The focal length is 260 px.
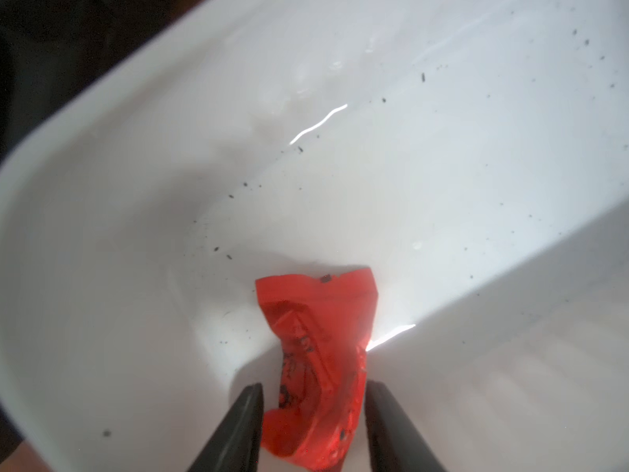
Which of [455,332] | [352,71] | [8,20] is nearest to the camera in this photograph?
[8,20]

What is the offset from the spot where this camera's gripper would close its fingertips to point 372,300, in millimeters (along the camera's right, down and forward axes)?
(25, -25, 26)

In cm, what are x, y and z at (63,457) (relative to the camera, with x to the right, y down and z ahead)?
(-6.9, 5.7, 7.2)

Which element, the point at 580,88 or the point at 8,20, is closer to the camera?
the point at 8,20

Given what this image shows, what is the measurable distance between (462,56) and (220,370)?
0.175m

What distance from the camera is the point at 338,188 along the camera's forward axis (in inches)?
4.73

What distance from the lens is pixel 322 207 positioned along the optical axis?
12.1cm

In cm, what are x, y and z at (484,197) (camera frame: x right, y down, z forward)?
(7.8, -1.6, 12.0)

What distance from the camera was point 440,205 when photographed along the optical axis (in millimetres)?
120

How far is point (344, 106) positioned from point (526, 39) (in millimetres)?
80

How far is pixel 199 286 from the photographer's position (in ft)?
0.423

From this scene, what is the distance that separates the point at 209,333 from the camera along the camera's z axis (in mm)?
132

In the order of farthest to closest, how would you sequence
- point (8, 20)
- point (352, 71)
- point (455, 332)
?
point (455, 332) > point (352, 71) > point (8, 20)

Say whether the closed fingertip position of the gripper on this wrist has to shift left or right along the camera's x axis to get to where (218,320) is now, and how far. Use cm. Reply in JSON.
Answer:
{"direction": "left", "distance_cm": 4.9}

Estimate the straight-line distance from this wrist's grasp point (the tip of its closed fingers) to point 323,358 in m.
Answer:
0.011

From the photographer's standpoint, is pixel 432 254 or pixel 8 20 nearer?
pixel 8 20

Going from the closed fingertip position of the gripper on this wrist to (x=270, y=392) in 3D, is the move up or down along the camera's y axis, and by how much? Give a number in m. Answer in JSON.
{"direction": "down", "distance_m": 0.023}

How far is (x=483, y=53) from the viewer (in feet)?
0.366

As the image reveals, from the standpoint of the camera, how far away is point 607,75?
11.2cm

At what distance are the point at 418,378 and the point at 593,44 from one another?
0.521 feet

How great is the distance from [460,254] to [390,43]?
0.091m

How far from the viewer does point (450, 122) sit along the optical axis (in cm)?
11.5

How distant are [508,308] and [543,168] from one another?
0.205 feet

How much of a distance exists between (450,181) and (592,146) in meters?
0.064

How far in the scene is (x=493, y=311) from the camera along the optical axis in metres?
0.128

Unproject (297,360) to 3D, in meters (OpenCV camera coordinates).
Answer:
(-0.007, 0.047, 0.105)

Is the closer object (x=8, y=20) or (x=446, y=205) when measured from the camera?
(x=8, y=20)
